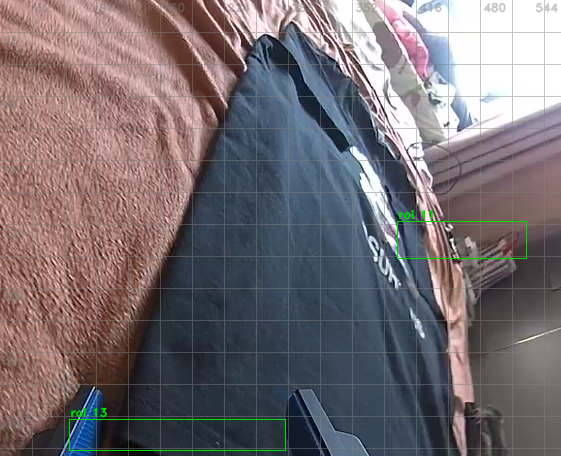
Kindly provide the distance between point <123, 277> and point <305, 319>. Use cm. 11.5 cm.
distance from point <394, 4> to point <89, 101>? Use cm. 195.8 cm.
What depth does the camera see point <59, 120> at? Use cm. 12.4 cm.
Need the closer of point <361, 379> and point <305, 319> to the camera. Point <305, 319>.
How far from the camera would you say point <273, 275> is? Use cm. 19.6 cm.
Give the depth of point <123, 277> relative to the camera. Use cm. 12.3 cm.
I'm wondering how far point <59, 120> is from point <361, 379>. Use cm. 23.5 cm.
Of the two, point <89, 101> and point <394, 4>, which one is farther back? Point <394, 4>.
